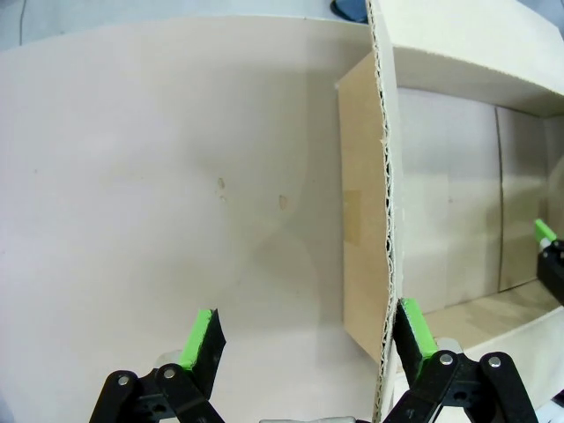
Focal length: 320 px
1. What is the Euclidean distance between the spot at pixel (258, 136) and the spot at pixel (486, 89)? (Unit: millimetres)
252 mm.
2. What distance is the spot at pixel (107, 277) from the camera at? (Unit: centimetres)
26.3 cm.
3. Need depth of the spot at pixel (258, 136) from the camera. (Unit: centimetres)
28.1 cm.
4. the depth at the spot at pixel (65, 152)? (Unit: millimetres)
243 mm.
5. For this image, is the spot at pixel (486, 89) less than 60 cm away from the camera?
Yes.
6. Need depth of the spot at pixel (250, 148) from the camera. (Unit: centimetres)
28.1 cm.
